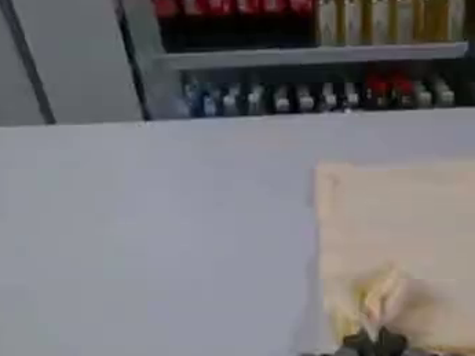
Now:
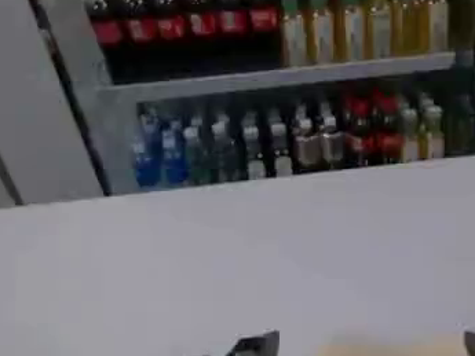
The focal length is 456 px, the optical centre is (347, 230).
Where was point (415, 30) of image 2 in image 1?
[434, 20]
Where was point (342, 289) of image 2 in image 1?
[354, 176]
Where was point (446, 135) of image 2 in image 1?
hidden
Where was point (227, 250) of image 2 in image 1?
[274, 153]
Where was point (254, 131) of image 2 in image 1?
[284, 102]
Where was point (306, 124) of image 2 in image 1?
[331, 99]
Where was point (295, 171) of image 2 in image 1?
hidden
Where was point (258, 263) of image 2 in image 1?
[296, 161]
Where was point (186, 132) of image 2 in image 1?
[225, 100]
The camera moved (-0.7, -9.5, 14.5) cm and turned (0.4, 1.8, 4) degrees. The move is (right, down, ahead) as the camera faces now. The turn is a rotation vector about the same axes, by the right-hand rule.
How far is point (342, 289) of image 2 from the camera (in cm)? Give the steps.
Match in image 1: (354, 176)
Lens distortion: small
Without the rotation = (354, 176) rotated by (-0.4, -1.8, -4) degrees = (336, 179)
Shift in y = 179 - 289 = -110 px
Pixels from centre = 179 - 230 = -51 px
Depth = (focal length × move down - pixels from centre × move ahead) / shift = (456 × (-9.5) - (-51) × 14.5) / (-110) = (-4332 - (-739.5)) / (-110) = -3592.5 / (-110) = 32.7 cm
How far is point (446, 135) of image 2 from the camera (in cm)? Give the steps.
Match in image 1: hidden, so can't triangulate
Depth by eye ≈ 133.5 cm
